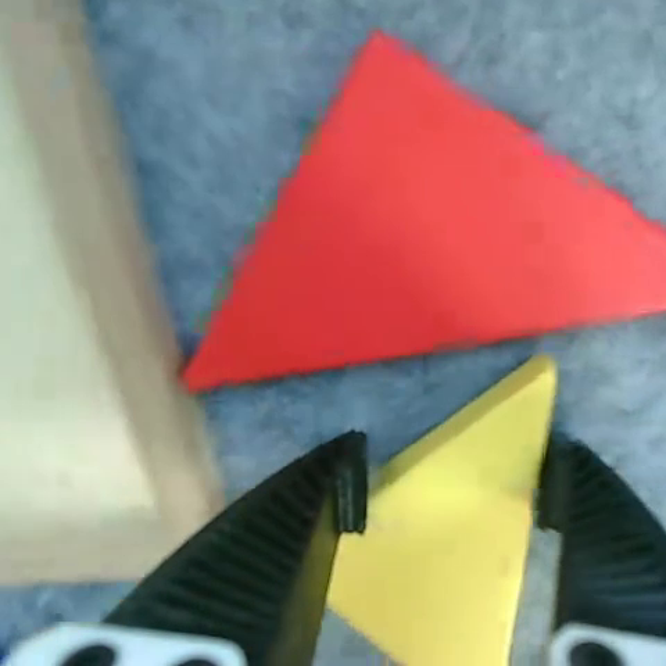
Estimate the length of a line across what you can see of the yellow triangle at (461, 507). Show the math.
Actual size ≈ 3.2 cm
Edges: (377, 477), (531, 532)
Size in pixels = sqrt((531 - 377)^2 + (532 - 477)^2) = 164 px
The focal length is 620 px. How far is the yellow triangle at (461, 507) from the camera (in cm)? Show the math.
Distance = focal length * actual size / size in pixels = 620 * 3.2 / 164 = 12.1 cm
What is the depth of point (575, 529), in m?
0.095
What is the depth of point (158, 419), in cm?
11.3
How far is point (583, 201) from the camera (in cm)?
9.5
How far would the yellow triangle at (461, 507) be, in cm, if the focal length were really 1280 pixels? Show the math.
Distance = focal length * actual size / size in pixels = 1280 * 3.2 / 164 = 25.0 cm
